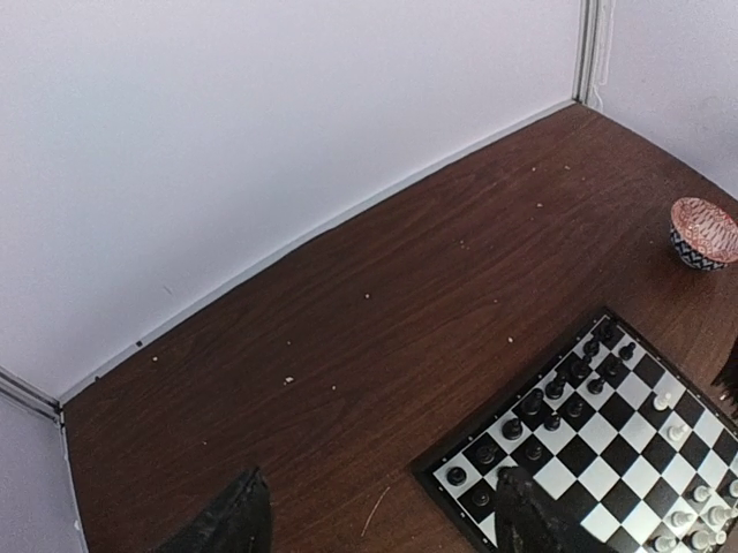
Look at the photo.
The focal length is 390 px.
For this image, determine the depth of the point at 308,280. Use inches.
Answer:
About 20 inches from the camera.
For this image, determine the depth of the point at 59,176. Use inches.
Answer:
About 12 inches from the camera.
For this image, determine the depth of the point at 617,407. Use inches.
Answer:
About 13 inches from the camera.
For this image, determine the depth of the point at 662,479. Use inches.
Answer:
About 11 inches from the camera.
